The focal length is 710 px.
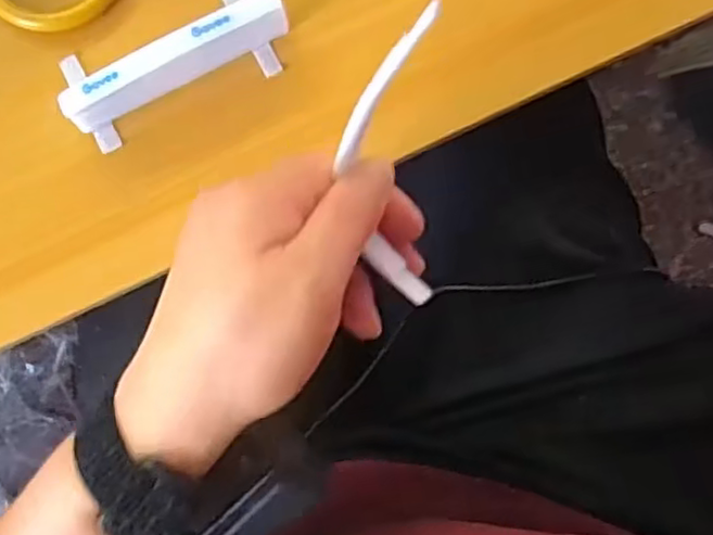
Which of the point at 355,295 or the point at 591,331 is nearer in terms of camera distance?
the point at 355,295

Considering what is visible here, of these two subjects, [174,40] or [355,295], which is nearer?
[355,295]

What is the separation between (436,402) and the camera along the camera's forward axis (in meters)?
0.402

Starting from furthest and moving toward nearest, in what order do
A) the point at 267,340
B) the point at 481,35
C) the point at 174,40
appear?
the point at 481,35
the point at 174,40
the point at 267,340

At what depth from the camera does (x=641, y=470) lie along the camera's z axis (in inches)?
14.84

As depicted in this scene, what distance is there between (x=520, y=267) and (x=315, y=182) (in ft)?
0.531

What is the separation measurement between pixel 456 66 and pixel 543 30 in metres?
0.044

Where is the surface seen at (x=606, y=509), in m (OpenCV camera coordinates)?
(0.117, 0.117, 0.377)

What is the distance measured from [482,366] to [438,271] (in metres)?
0.055

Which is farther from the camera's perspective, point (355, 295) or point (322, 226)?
point (355, 295)

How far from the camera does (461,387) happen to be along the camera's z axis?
400 millimetres

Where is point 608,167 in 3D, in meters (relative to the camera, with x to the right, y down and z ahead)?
(0.138, -0.058, 0.434)

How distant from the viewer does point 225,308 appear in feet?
0.783

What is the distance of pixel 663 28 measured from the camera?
35.7 cm

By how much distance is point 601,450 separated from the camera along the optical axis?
1.254ft

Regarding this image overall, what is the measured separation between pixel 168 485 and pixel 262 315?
6.9 cm

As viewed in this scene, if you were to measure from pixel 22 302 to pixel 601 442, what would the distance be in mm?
306

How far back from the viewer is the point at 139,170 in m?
0.369

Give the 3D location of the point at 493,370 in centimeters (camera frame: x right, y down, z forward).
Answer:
(6.9, 5.4, 39.7)

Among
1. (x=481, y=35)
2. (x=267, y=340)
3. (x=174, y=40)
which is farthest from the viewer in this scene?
(x=481, y=35)

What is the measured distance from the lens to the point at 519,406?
1.292ft

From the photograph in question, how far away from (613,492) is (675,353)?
7.4 cm

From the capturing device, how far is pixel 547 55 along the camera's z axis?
1.220 feet
